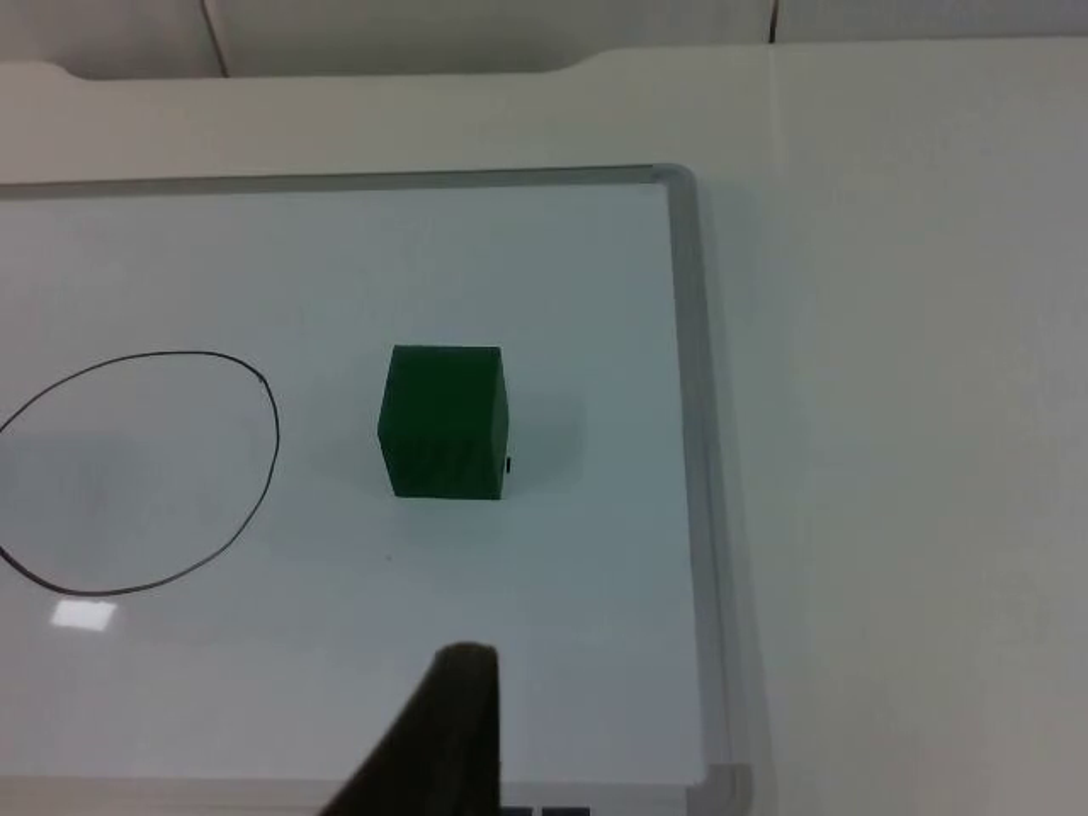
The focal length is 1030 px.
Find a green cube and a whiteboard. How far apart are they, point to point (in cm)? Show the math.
Green cube: at (444, 420), depth ≈ 43.2 cm
Whiteboard: at (266, 667), depth ≈ 42.1 cm
Gap across the image ≈ 12.3 cm
Depth gap = 43.2 − 42.1 = 1.1 cm
Total distance = √(gap across the image² + depth gap²) = √(12.3² + 1.1²) = 12.3 cm
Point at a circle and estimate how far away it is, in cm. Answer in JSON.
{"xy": [138, 463], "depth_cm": 49.5}
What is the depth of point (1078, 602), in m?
0.417
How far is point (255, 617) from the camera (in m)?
0.436
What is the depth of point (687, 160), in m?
0.622
